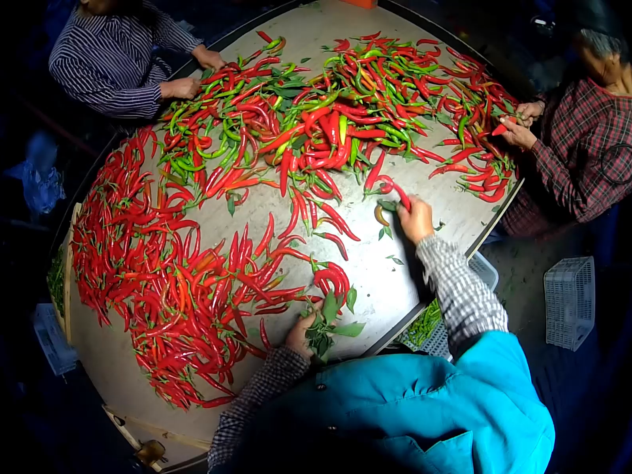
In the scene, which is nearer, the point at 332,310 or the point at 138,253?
the point at 332,310

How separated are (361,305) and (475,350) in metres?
0.353

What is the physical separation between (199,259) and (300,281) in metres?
0.287

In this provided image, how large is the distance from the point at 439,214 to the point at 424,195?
0.205 feet

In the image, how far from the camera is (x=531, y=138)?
1.308 ft

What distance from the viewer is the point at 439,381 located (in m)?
0.213

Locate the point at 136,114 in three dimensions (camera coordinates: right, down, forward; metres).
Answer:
(-0.578, -0.393, 0.545)

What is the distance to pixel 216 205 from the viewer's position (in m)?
0.628

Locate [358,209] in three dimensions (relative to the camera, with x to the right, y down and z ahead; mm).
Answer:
(105, -68, 593)

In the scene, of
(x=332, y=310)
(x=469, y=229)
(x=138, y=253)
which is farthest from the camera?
(x=138, y=253)

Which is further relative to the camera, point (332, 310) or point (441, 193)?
point (441, 193)

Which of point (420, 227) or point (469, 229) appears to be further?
point (469, 229)

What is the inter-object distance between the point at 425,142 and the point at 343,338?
1.853 ft

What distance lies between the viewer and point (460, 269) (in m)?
0.378

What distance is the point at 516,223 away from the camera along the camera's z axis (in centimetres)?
62.4

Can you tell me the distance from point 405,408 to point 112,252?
0.948 metres

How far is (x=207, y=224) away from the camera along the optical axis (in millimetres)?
629

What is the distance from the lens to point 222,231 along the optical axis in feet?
2.032

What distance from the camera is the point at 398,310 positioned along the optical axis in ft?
1.816

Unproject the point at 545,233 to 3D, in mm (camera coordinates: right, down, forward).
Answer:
(767, -16, 538)

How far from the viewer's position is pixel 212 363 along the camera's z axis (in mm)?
543

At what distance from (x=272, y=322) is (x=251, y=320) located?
55mm

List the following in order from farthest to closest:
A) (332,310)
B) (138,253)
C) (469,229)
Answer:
1. (138,253)
2. (469,229)
3. (332,310)
